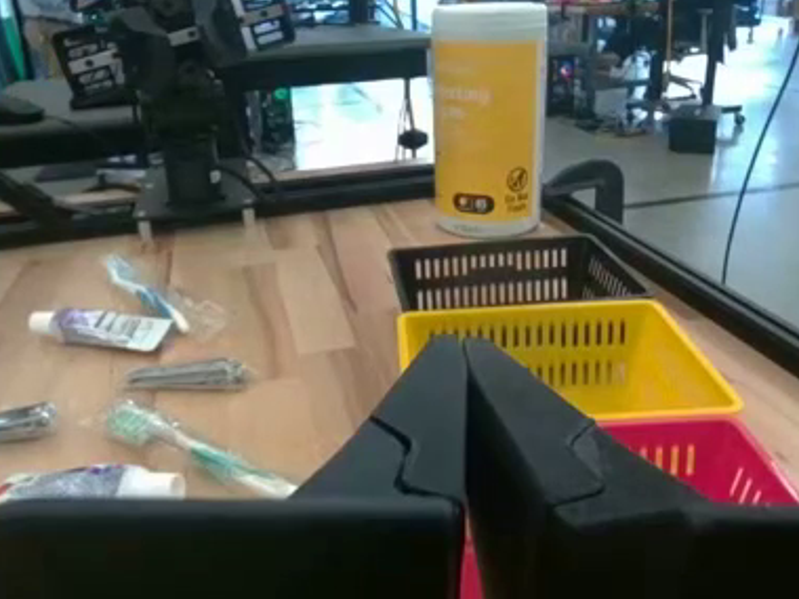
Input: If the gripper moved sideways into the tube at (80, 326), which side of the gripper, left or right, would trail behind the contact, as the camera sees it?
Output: right
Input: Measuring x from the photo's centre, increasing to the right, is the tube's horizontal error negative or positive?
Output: negative
